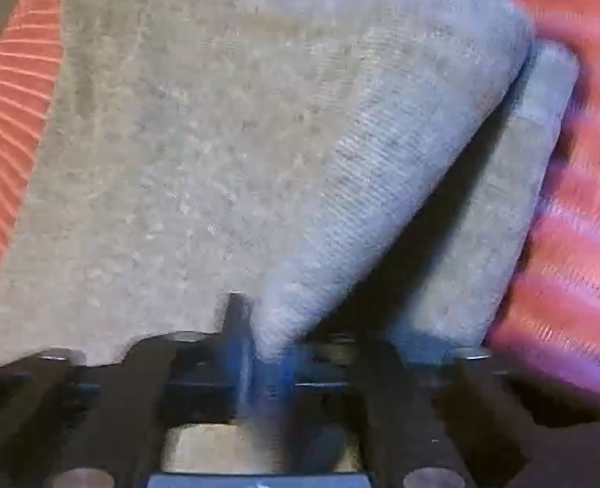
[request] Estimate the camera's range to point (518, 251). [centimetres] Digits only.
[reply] 12
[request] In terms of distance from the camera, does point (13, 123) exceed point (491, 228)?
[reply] yes
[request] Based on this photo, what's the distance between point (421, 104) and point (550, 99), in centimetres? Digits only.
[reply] 3
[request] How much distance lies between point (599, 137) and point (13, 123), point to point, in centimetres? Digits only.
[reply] 43
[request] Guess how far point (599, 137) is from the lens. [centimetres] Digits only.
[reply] 11
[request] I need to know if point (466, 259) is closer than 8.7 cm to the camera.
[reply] no
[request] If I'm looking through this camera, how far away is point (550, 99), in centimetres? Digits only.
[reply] 11
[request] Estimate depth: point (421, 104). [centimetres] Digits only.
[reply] 11
